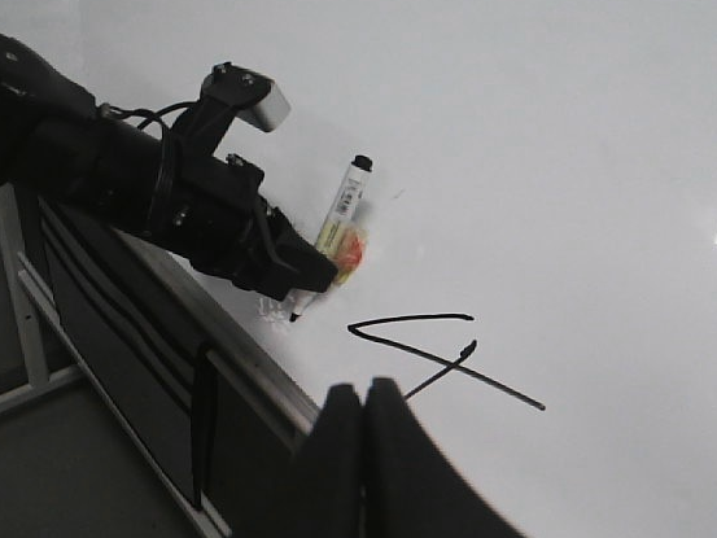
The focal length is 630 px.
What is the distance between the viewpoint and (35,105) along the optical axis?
0.285 m

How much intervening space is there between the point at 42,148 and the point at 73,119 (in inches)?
0.76

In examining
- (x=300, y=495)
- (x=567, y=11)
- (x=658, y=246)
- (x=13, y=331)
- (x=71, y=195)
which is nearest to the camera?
(x=300, y=495)

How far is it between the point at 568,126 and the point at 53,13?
0.588 metres

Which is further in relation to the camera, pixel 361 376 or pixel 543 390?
pixel 361 376

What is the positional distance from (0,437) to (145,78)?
3.391 ft

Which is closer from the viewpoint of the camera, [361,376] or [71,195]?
[71,195]

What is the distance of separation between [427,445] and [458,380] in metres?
0.316

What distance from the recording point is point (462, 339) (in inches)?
15.98

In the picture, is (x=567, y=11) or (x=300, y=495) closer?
(x=300, y=495)

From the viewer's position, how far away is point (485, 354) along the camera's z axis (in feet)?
1.302

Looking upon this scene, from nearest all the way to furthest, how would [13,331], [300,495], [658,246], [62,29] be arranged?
1. [300,495]
2. [658,246]
3. [62,29]
4. [13,331]

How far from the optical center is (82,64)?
0.658 m

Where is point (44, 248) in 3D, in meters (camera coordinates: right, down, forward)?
(-0.434, -0.029, 0.888)

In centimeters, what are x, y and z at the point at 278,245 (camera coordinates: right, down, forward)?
(-4.9, -1.4, 39.0)

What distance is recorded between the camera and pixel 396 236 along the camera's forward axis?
0.448 m

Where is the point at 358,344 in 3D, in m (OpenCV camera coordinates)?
(0.000, 0.051, 0.434)

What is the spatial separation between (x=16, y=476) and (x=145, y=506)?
0.262 m

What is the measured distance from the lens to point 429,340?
1.359 feet

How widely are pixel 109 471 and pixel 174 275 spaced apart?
0.952 meters

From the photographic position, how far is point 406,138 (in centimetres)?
47.1

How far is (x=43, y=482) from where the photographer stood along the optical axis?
1.268m

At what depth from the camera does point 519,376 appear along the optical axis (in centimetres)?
38.5
